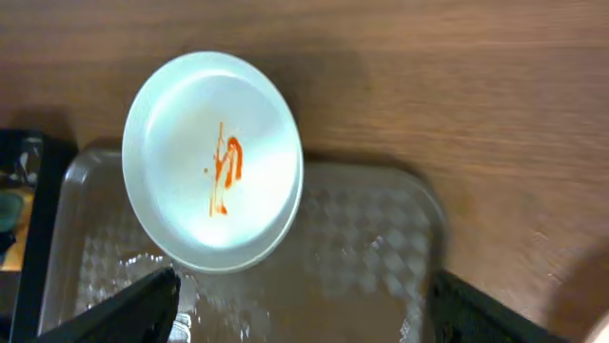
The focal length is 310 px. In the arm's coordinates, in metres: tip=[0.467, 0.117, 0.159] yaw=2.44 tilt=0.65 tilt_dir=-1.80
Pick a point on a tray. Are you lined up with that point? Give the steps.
Tray: at (381, 248)
Going straight down, the gripper lands at: (369, 241)
Gap right in the image ≈ 0.009 m
Gap up in the image ≈ -0.004 m
Image right, in the arm's axes = (cos(yaw), sin(yaw)) = (cos(2.44), sin(2.44)) = (-0.764, 0.645)
Image up, in the arm's axes = (-sin(yaw), cos(yaw)) = (-0.645, -0.764)
Move = gap right × image right + gap up × image up = 0.009 × (-0.764, 0.645) + (-0.004) × (-0.645, -0.764) = (-0.004, 0.009) m
Goal = tip + move = (0.467, 0.117) + (-0.004, 0.009) = (0.463, 0.126) m
Length of the move = √((-0.004)² + 0.009²) = 0.010 m
Lined up (within 0.02 m)? 0.010 < 0.02, so yes
